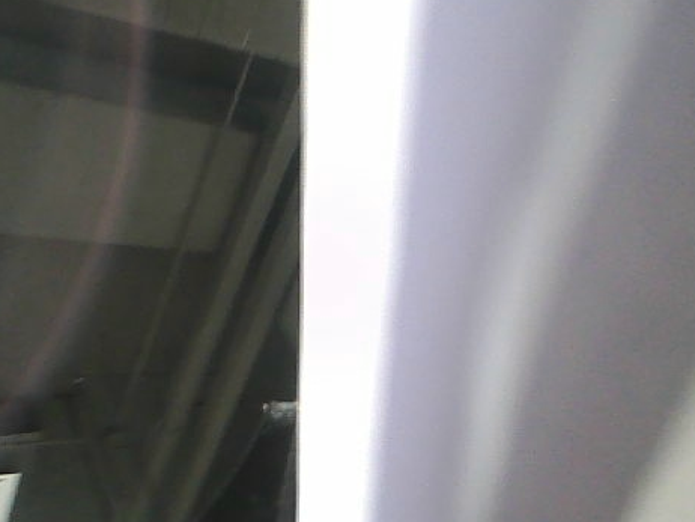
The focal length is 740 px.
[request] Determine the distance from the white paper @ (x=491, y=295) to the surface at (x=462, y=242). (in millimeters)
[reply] 11 mm
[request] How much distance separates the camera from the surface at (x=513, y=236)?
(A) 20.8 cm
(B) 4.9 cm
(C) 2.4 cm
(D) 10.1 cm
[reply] D
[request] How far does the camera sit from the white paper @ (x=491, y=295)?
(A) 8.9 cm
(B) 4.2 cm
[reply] A
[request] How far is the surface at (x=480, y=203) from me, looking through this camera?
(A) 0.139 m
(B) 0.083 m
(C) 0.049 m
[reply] B
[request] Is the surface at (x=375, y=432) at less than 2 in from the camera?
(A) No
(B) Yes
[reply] A
